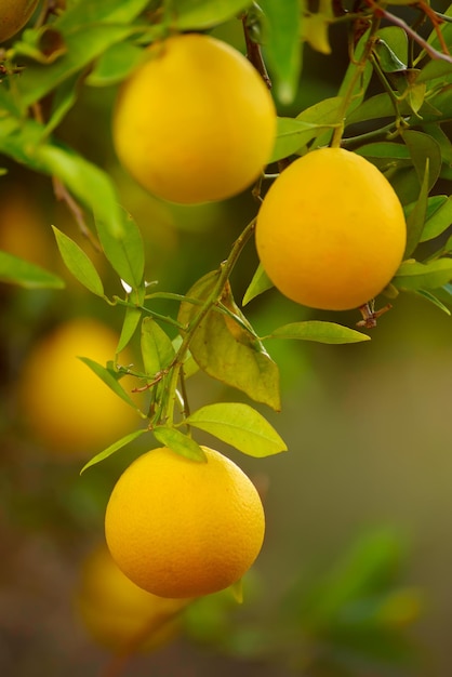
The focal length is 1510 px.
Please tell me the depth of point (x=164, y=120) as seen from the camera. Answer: About 61.3cm.
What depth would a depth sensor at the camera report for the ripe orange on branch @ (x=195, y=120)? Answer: Depth: 61.3cm.
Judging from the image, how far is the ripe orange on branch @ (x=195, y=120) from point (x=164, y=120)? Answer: Looks like 1.2cm.
